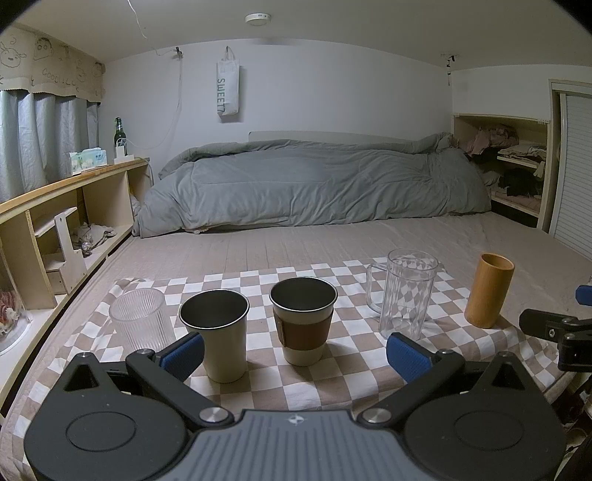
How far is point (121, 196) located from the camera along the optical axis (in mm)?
1007

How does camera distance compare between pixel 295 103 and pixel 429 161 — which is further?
pixel 429 161

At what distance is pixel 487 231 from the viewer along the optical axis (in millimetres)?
1064

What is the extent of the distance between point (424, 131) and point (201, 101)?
1.371m

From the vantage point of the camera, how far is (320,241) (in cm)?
99.3

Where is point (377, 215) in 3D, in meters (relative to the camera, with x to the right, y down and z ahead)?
(0.378, -0.249, 1.218)

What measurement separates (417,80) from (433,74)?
165mm

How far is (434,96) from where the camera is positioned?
1.395 metres

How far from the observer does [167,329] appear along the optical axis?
0.972 feet

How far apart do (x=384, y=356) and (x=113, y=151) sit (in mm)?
1606

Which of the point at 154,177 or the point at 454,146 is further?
the point at 454,146

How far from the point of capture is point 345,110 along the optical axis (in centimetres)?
137.3

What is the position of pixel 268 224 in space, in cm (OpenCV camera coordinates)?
(-11.1, -18.6, 113.8)

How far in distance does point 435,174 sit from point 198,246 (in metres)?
1.313

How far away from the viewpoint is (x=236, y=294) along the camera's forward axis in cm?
33.5

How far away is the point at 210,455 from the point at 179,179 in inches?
47.31

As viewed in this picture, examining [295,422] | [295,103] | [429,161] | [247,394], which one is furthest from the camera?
[429,161]

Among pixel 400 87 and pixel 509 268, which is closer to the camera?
pixel 509 268

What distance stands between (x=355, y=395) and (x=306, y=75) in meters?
1.535

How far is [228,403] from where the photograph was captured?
299 millimetres

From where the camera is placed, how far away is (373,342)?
39.7 cm

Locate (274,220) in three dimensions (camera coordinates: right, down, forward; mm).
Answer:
(-85, -204, 1134)

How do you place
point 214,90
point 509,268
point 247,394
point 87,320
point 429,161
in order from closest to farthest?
point 247,394
point 509,268
point 87,320
point 214,90
point 429,161
